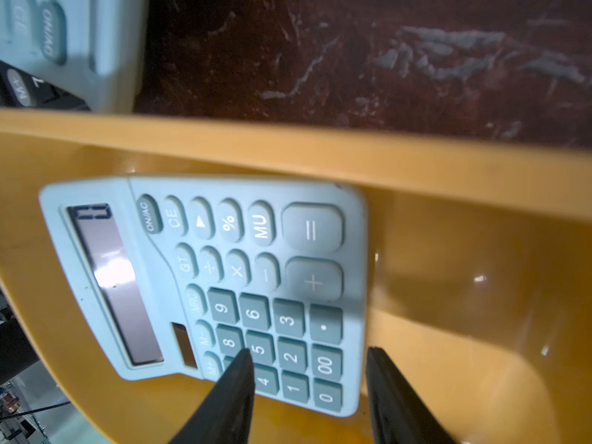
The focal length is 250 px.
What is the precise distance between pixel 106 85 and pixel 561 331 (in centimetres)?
17.1

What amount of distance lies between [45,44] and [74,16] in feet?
0.06

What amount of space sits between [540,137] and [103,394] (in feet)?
0.79

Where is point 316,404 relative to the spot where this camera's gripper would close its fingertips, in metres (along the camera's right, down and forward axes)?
(0.005, 0.038, 0.034)

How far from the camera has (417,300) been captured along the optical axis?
10.2 centimetres

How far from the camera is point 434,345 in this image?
0.349 feet

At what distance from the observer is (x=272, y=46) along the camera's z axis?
97 millimetres

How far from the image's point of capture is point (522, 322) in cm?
8.7

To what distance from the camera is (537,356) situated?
0.09 metres

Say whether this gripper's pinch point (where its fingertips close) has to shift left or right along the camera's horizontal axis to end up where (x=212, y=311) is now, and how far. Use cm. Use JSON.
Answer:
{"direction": "left", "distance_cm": 4.7}

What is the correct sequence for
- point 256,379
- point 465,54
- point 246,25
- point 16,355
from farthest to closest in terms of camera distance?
point 16,355 > point 256,379 > point 246,25 > point 465,54

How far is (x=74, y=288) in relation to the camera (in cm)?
13.5

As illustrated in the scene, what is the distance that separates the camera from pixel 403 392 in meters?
0.07

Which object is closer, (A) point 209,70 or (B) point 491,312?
(B) point 491,312

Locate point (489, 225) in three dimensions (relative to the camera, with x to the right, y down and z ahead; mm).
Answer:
(66, 1, 82)

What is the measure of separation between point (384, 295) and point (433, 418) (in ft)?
0.16

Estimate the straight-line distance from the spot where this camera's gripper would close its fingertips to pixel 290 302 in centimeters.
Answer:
2.4

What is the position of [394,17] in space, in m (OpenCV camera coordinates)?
(0.031, -0.060, 0.076)

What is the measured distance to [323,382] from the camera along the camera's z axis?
0.12 m

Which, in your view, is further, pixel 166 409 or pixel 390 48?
pixel 166 409

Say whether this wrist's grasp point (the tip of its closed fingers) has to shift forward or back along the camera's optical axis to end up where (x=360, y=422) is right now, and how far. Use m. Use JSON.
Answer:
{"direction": "forward", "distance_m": 0.042}

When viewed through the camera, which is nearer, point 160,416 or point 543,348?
point 543,348

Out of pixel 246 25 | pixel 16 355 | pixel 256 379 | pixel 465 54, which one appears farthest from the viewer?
pixel 16 355

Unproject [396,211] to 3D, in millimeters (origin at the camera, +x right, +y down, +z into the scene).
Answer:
(39, -4, 94)

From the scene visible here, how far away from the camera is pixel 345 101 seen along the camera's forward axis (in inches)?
3.60

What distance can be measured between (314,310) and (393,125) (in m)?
0.08

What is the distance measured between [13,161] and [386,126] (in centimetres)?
15.6
